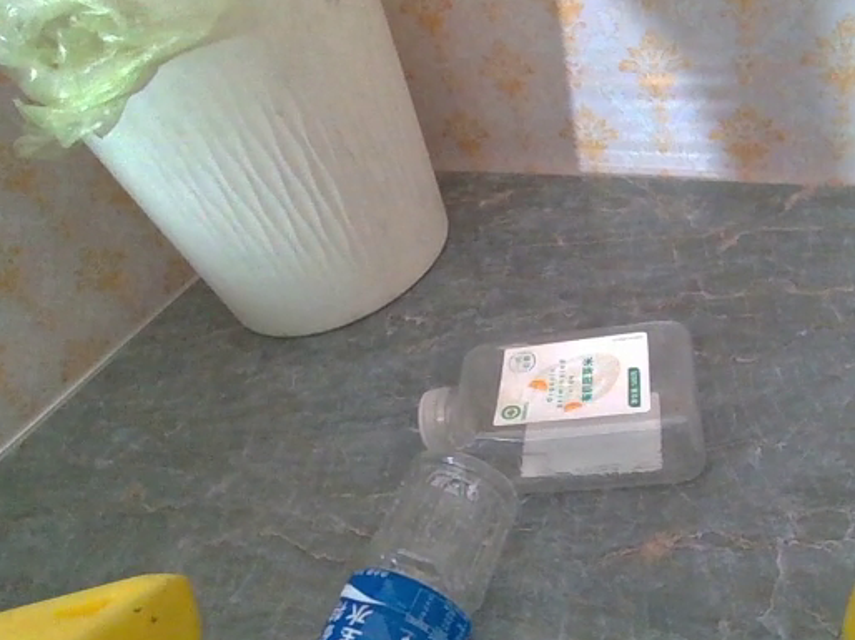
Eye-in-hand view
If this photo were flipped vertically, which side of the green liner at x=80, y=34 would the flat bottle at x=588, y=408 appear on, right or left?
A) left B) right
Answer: B
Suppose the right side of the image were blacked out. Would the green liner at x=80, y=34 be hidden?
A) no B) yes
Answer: A
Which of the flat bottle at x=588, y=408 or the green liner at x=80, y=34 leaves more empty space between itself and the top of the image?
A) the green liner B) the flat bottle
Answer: B
